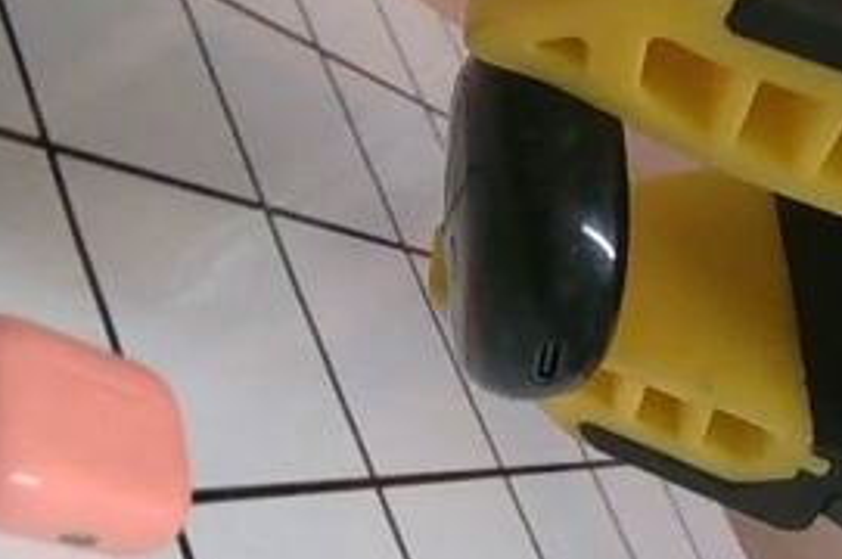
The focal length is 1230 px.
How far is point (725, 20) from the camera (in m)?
0.14
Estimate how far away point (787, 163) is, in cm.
14.5
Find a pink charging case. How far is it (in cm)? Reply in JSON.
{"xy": [60, 445], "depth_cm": 23.9}
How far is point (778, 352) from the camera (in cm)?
19.0
